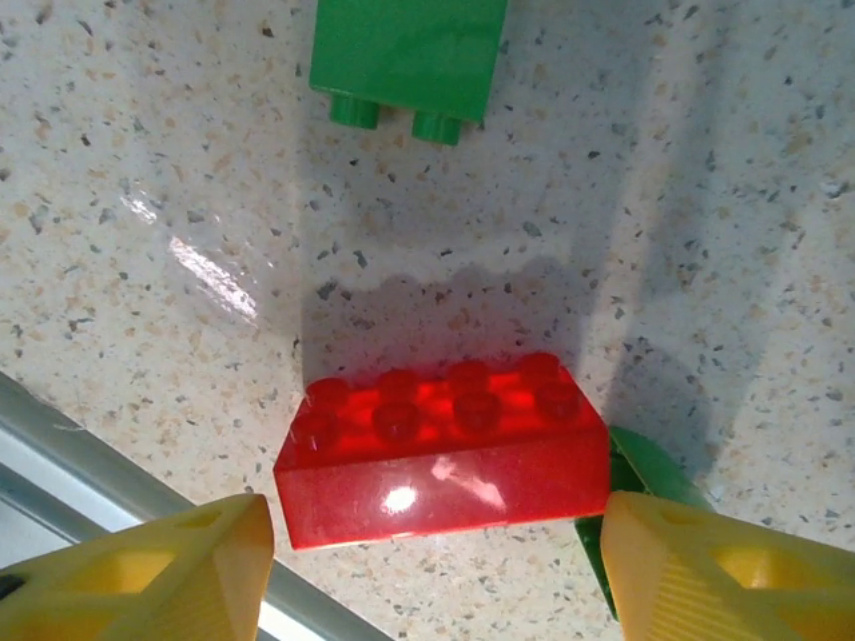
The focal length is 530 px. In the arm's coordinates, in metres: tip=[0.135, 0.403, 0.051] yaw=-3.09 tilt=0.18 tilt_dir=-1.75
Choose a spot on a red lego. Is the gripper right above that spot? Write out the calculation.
Red lego: pixel (448, 461)
Spot straight below the gripper: (435, 495)
Offset right in the image ≈ 0.002 m
Offset up in the image ≈ 0.007 m
Image right, in the arm's axes = (cos(yaw), sin(yaw)) = (cos(-3.09), sin(-3.09)) = (-0.999, -0.052)
Image up, in the arm's axes = (-sin(yaw), cos(yaw)) = (0.052, -0.999)
Move = offset right * image right + offset up * image up = 0.002 * (-0.999, -0.052) + 0.007 * (0.052, -0.999) = (-0.002, -0.007) m
Target = tip + move = (0.135, 0.403) + (-0.002, -0.007) = (0.133, 0.396) m
Length of the move = sqrt((-0.002)^2 + (-0.007)^2) = 0.007 m
Lined up (within 0.02 m)? 0.007 < 0.02, so yes
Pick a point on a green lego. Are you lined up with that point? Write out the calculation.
Green lego: pixel (408, 54)
Spot straight below the gripper: (435, 495)
Offset right in the image ≈ -0.003 m
Offset up in the image ≈ 0.079 m
Image right, in the arm's axes = (cos(yaw), sin(yaw)) = (cos(-3.09), sin(-3.09)) = (-0.999, -0.052)
Image up, in the arm's axes = (-sin(yaw), cos(yaw)) = (0.052, -0.999)
Move = offset right * image right + offset up * image up = -0.003 * (-0.999, -0.052) + 0.079 * (0.052, -0.999) = (0.007, -0.079) m
Target = tip + move = (0.135, 0.403) + (0.007, -0.079) = (0.142, 0.324) m
Length of the move = sqrt(0.007^2 + (-0.079)^2) = 0.079 m
Lined up (within 0.02 m)? 0.079 >= 0.02, so no
